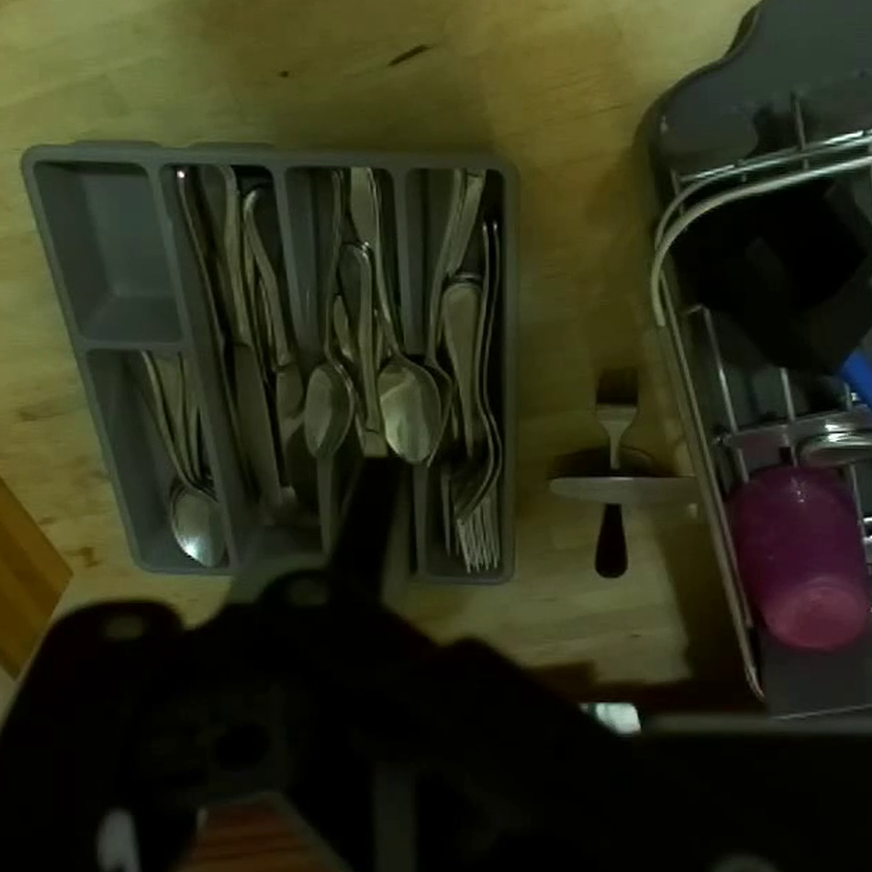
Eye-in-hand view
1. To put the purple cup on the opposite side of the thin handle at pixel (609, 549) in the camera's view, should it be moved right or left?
Left.
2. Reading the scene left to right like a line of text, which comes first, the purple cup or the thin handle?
The thin handle.
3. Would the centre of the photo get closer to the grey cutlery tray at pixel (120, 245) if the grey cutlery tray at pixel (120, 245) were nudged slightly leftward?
No.
